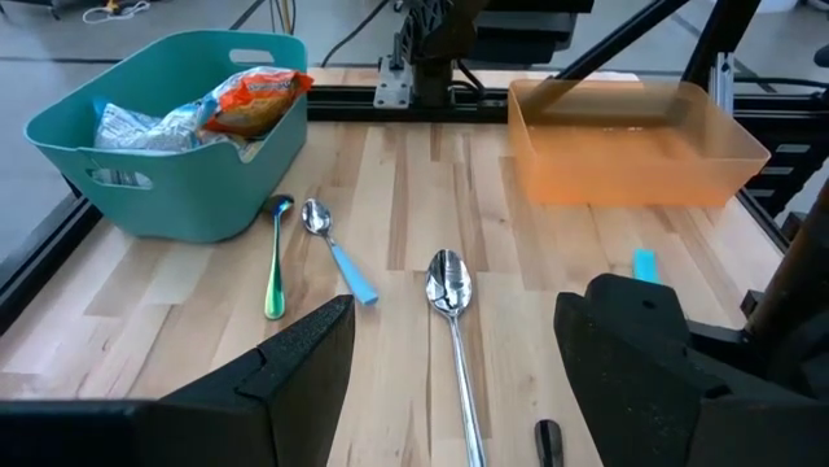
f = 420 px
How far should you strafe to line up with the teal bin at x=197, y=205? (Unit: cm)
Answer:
21.2 centimeters to the left.
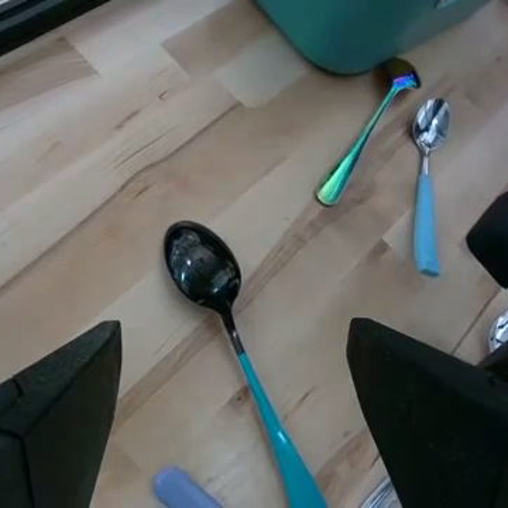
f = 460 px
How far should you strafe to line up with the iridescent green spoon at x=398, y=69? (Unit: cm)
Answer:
15.8 centimeters to the right.
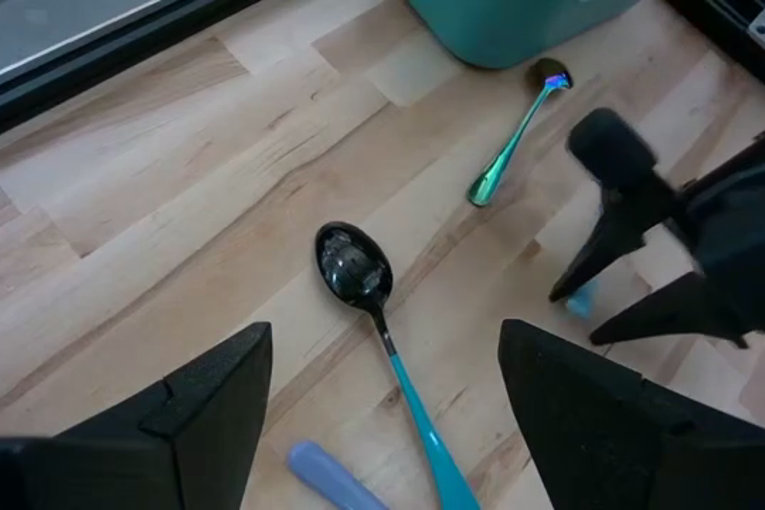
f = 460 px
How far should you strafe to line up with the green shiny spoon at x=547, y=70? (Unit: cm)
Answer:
15.5 centimeters to the right.
